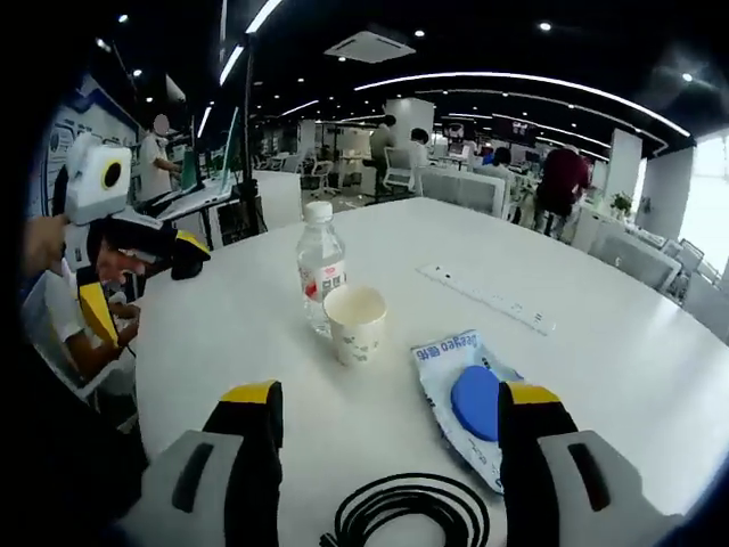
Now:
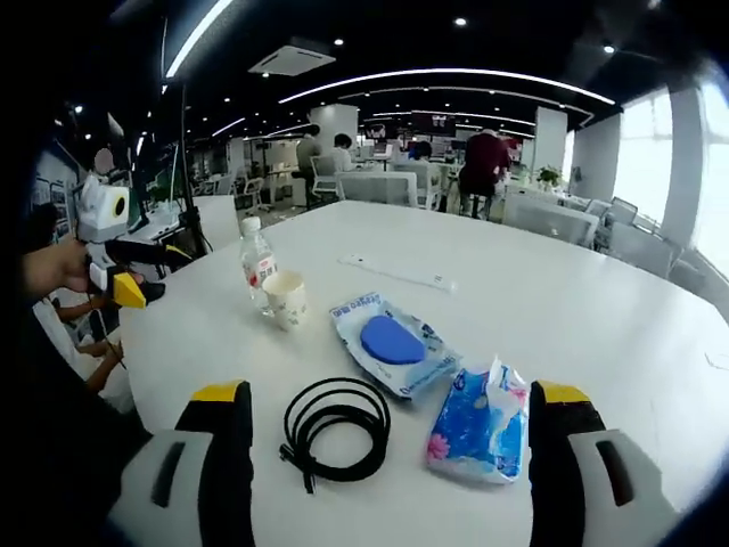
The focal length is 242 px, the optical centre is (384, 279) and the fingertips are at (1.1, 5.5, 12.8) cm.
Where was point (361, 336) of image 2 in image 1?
[452, 396]
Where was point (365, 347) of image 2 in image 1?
[456, 413]
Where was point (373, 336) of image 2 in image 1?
[466, 397]
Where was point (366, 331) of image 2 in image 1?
[458, 387]
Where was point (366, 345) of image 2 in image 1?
[457, 411]
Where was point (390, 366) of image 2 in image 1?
[485, 445]
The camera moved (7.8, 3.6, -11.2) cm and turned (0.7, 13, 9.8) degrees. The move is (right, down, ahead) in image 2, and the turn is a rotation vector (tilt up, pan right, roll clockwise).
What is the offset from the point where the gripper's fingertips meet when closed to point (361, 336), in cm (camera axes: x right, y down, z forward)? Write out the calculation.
In image 1: (452, 396)
Lens distortion: too large to triangulate
Estimated depth ≈ 36.6 cm
Right of the camera ≈ -3.6 cm
Down from the camera ≈ 8.9 cm
Offset = (right, down, depth) - fingertips = (-3.6, 8.9, 36.6) - (1.1, 5.5, 12.8) = (-4.7, 3.4, 23.8) cm
Is that point where the fingertips would close? no
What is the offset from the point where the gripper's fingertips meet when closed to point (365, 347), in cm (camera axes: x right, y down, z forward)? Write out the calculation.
In image 1: (456, 413)
Lens distortion: too large to triangulate
Estimated depth ≈ 35.3 cm
Right of the camera ≈ -3.0 cm
Down from the camera ≈ 10.2 cm
Offset = (right, down, depth) - fingertips = (-3.0, 10.2, 35.3) - (1.1, 5.5, 12.8) = (-4.1, 4.7, 22.5) cm
Is that point where the fingertips would close? no
